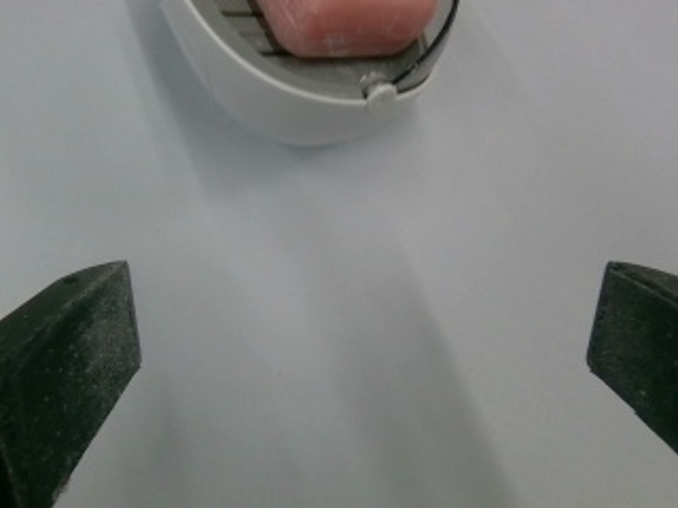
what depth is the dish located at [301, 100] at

I'd say 0.137 m.

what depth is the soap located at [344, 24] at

I'd say 0.132 m.

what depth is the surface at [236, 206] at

I'd say 0.171 m.

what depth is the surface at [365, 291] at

I'd say 0.163 m.

